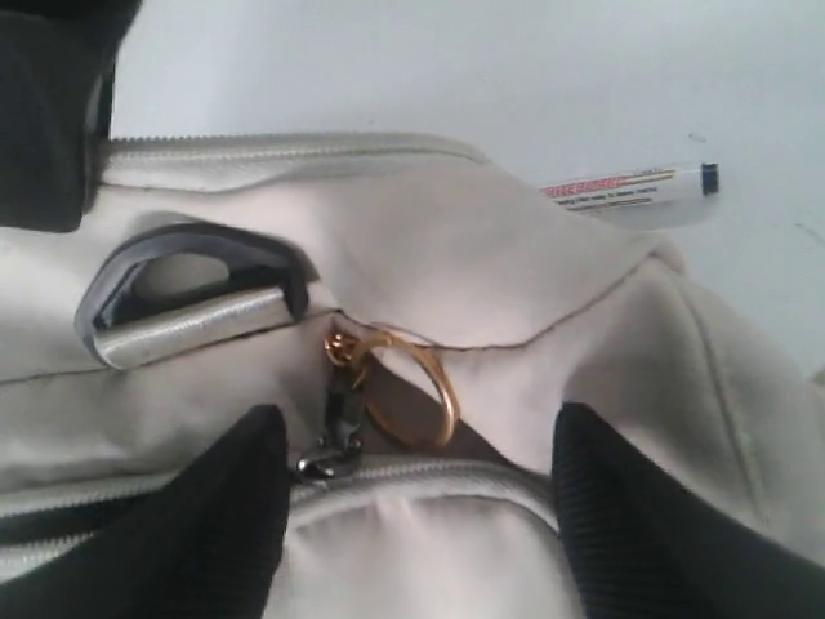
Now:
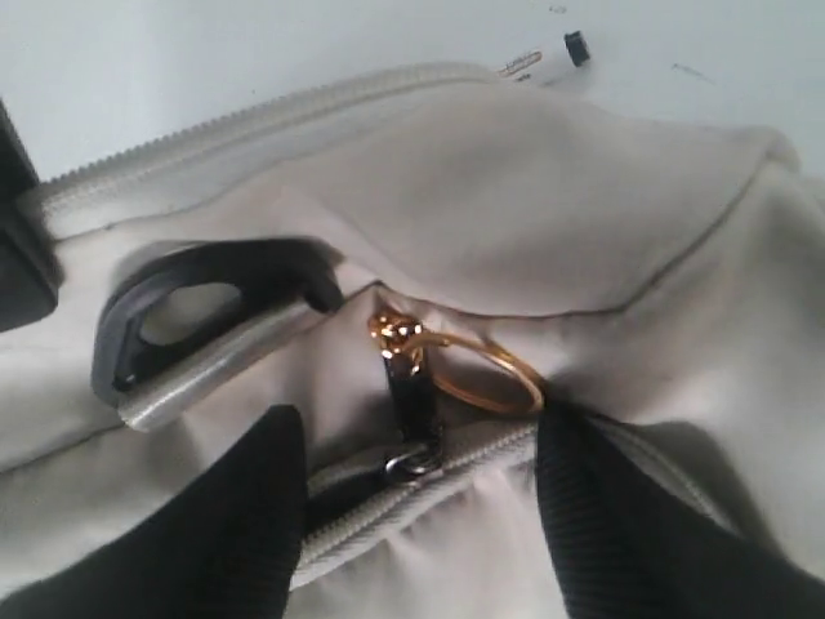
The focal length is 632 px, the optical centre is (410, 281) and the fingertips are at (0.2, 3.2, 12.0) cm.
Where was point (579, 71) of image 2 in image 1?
[706, 201]
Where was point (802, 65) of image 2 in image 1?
out of view
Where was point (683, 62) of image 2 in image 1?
[808, 223]
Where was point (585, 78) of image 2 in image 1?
[709, 208]
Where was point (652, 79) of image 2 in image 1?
[773, 229]
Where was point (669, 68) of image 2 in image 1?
[792, 225]
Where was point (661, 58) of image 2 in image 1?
[786, 213]
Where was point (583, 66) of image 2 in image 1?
[711, 197]
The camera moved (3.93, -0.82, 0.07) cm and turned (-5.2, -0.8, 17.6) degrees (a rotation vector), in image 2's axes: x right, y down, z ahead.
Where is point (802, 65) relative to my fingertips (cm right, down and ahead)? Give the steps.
Match in image 1: out of view, so can't triangulate
Estimated depth: about 23.1 cm
Right of the camera: about 14.1 cm
Down from the camera: about -7.8 cm
Offset = (right, down, depth) - fingertips = (14.1, -7.8, 23.1) - (0.2, 3.2, 12.0) = (13.9, -11.0, 11.1) cm
Would closing now pinch that exact spot? no
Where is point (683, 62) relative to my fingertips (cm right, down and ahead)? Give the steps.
Match in image 1: (808, 223)
Lens distortion: small
With the camera's turn undone = (808, 223) rotated by (5.2, 0.8, -17.6) degrees = (783, 41)
Parallax in x = 783 - 683 = 100 px
Pixels from centre = 783 - 410 = 373 px
Depth = (focal length * move right - pixels from centre * move ahead) / parallax = (632 * 3.93 - 373 * 0.07) / 100 = (2483.76 - 26.11) / 100 = 2457.65 / 100 = 24.6 cm
Right of the camera: about 10.4 cm
Down from the camera: about -8.4 cm
Offset = (right, down, depth) - fingertips = (10.4, -8.4, 24.6) - (0.2, 3.2, 12.0) = (10.2, -11.6, 12.6) cm
Would closing now pinch that exact spot? no
